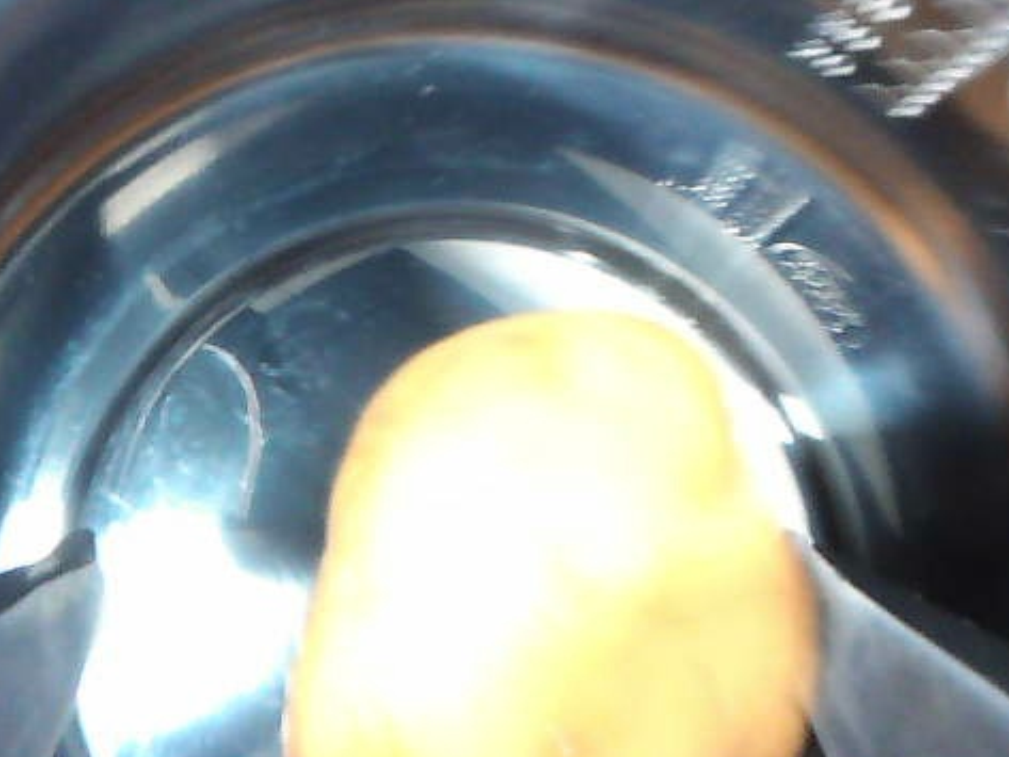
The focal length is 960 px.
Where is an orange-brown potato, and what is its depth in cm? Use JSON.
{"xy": [562, 634], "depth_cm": 9.6}
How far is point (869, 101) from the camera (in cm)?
11.7
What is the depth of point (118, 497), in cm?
16.3
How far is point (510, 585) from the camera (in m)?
0.098
